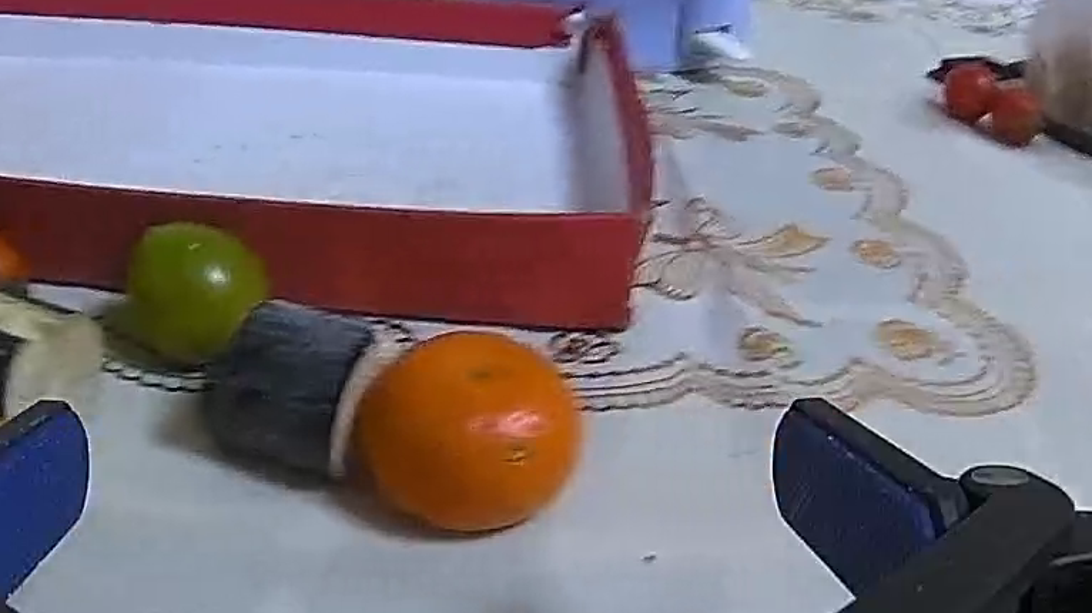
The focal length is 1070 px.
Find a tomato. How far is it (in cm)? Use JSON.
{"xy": [196, 277], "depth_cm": 23.3}
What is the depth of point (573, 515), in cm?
20.3
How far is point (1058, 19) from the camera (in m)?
0.38
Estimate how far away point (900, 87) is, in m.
0.46
